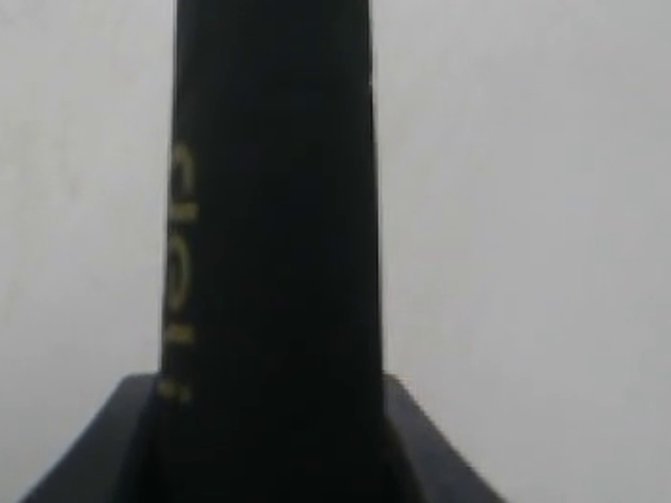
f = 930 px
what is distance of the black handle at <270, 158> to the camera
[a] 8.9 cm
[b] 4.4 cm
[a]
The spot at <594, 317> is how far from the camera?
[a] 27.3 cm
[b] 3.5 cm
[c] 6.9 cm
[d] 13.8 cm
[a]
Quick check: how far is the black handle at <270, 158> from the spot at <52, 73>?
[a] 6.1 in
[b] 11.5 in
[a]
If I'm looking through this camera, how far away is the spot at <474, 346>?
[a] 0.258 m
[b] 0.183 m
[a]
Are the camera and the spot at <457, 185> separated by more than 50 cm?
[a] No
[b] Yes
[a]
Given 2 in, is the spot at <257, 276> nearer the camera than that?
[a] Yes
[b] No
[b]
